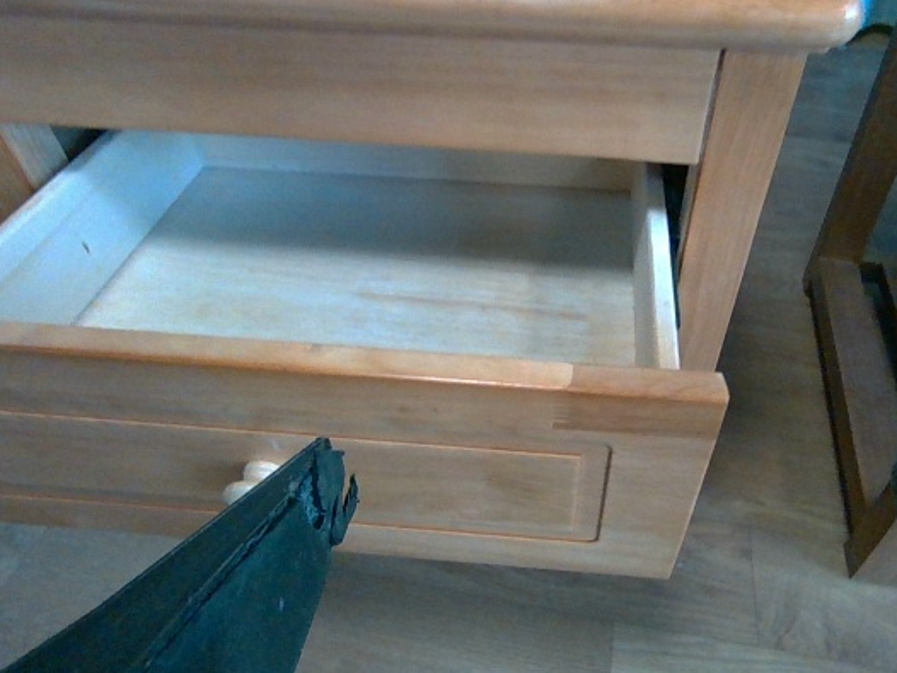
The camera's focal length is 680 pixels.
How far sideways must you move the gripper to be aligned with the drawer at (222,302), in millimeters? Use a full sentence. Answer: The horizontal offset in the image from the tool tip to the drawer at (222,302) is 214 millimetres left.
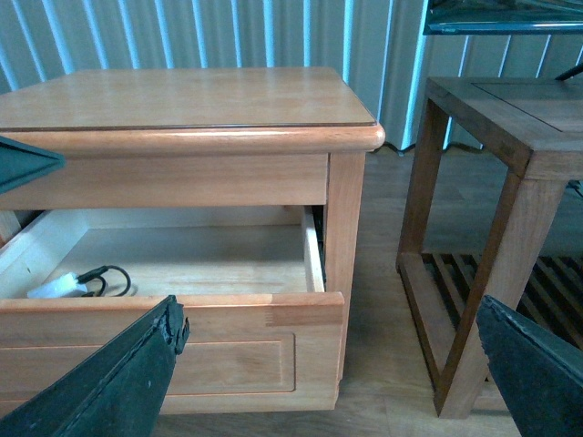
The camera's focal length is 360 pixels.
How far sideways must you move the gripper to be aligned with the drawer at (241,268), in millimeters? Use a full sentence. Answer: The horizontal offset in the image from the tool tip to the drawer at (241,268) is 76 millimetres left.
